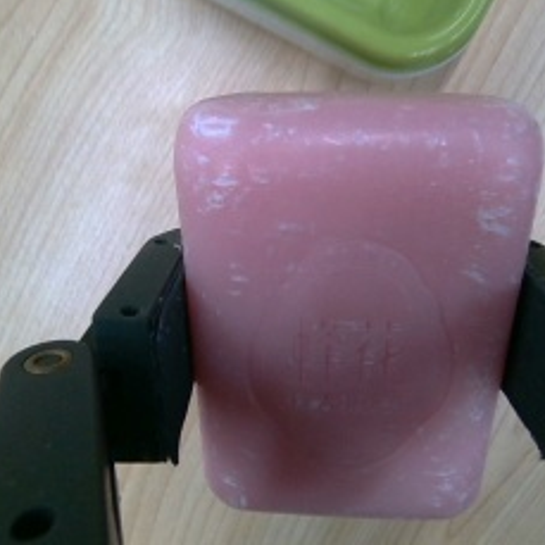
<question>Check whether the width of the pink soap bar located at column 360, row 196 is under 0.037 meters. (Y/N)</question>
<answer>N</answer>
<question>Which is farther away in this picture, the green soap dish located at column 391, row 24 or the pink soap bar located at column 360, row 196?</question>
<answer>The green soap dish</answer>
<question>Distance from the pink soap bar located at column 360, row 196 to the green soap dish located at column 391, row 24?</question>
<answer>7.4 centimeters</answer>
